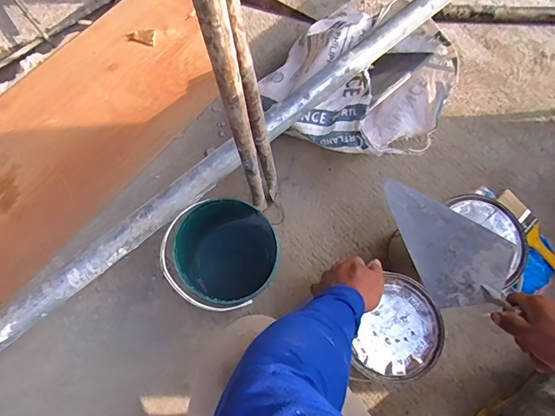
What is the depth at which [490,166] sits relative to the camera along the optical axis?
35.70 inches

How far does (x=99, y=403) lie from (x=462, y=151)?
0.925 meters

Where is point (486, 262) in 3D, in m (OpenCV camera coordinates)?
(0.317, 0.083, 0.613)

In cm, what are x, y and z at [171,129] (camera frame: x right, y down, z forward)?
(-24.9, -18.3, 90.2)

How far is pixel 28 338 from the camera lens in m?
0.756

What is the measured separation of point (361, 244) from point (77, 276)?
0.554m

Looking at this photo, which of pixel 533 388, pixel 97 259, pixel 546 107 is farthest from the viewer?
pixel 546 107

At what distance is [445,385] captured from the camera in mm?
788

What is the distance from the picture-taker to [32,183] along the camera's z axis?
0.831 metres

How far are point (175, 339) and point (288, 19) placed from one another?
0.787 metres

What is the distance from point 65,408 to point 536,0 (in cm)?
139.8

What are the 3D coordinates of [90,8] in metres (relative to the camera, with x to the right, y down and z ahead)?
(-0.557, -0.595, 1.133)

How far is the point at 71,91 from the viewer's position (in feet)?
2.935

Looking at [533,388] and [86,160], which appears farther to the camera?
[86,160]

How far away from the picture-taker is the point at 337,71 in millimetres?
695

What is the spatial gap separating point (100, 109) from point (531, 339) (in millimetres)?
910

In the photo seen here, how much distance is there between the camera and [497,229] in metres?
0.666

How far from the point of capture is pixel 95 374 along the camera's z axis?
749mm

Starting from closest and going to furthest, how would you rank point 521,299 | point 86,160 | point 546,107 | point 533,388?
point 521,299, point 533,388, point 86,160, point 546,107

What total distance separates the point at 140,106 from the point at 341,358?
2.421 ft

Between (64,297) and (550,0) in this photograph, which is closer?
(64,297)

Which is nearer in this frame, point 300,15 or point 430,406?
point 430,406

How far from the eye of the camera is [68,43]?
3.057ft
